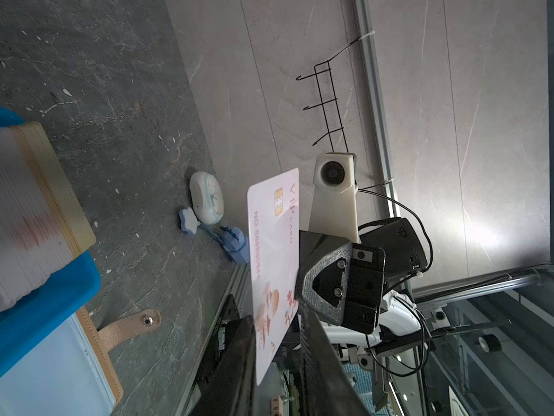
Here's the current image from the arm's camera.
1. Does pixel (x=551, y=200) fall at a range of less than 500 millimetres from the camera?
no
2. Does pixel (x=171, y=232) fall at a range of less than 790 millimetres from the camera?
yes
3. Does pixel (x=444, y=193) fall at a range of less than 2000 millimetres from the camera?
yes
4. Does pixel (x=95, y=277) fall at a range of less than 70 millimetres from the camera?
no
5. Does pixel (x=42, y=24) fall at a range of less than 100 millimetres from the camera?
no
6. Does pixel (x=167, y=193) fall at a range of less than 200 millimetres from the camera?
no
